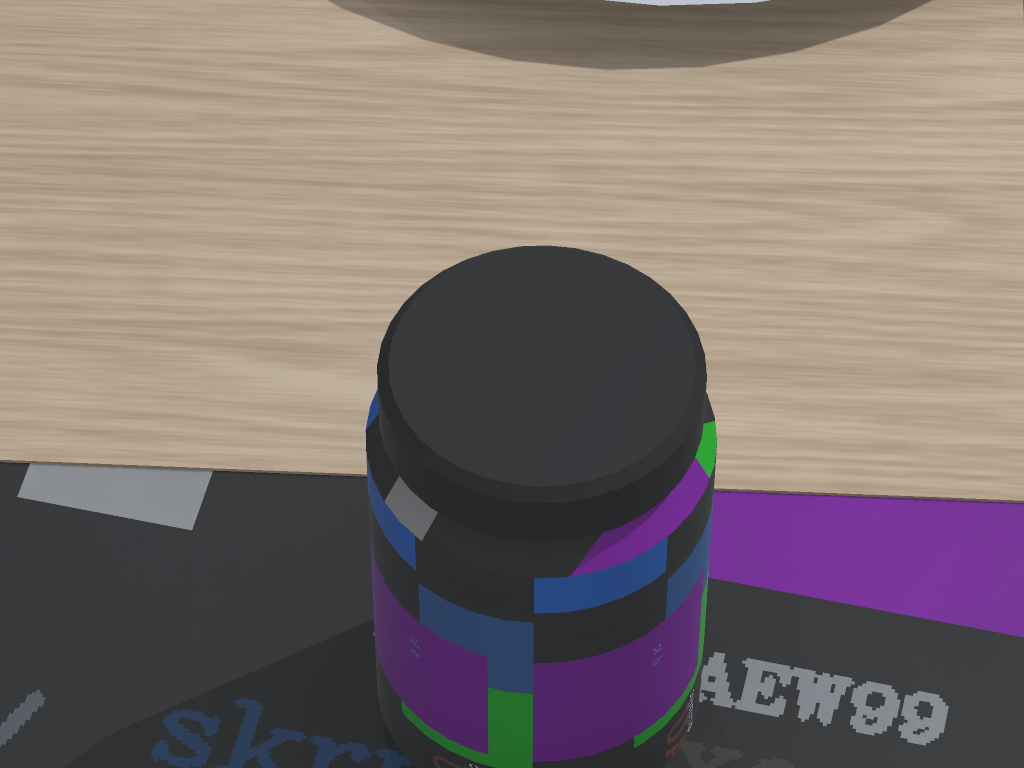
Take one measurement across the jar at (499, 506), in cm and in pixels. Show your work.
Actual span ~ 6.0 cm
Opposite edges: (369, 506), (712, 506)
Span in pixels = 712 - 369 = 343 px
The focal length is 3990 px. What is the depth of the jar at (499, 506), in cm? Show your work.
Depth = focal length * actual span / span in pixels = 3990 * 6.0 / 343 = 69.8 cm
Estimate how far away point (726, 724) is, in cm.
75.5
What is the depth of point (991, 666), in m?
0.763
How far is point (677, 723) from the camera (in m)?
0.736
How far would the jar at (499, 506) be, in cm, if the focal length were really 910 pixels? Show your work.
Depth = focal length * actual span / span in pixels = 910 * 6.0 / 343 = 15.9 cm
